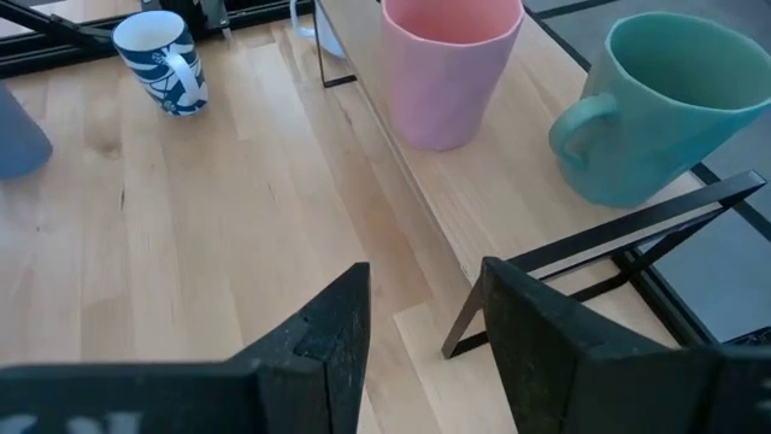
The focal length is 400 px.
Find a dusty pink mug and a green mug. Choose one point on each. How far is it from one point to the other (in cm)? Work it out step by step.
Dusty pink mug: pixel (451, 62), depth ≈ 22.6 cm
Green mug: pixel (678, 86), depth ≈ 24.1 cm
Gap across the image ≈ 14.4 cm
Depth gap = 24.1 - 22.6 = 1.5 cm
Straight-line distance = √(gap across the image² + depth gap²) = √(14.4² + 1.5²) = 14.5 cm
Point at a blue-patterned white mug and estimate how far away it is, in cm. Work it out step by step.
Pixel: (151, 35)
Edge pixels: (139, 80), (193, 44)
Apparent size = √((193 - 139)² + (80 - 44)²) = 65 px
True size ≈ 7.8 cm
Depth = focal length × true size / apparent size = 400 × 7.8 / 65 = 48.0 cm
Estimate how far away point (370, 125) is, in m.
0.52
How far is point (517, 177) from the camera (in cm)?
28.5
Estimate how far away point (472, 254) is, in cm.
25.3
